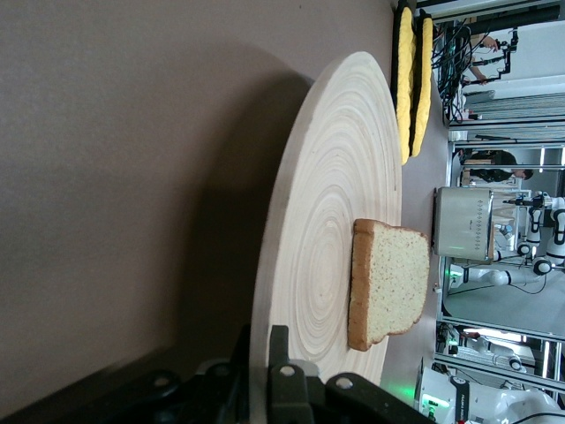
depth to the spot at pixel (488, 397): 101.9 cm.
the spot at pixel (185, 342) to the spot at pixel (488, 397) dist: 119.1 cm.
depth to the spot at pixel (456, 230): 115.1 cm.
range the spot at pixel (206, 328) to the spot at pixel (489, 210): 116.2 cm.
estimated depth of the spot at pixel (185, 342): 15.2 cm.
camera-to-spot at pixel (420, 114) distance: 54.4 cm.
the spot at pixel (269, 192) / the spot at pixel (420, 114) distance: 43.1 cm.
